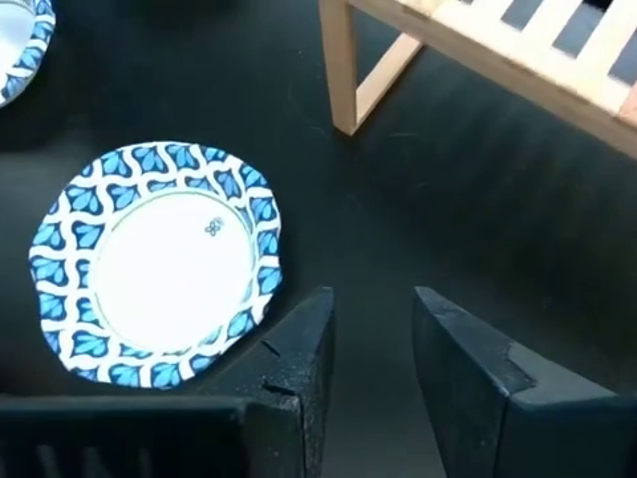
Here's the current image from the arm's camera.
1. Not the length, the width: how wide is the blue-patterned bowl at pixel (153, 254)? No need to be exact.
7 inches
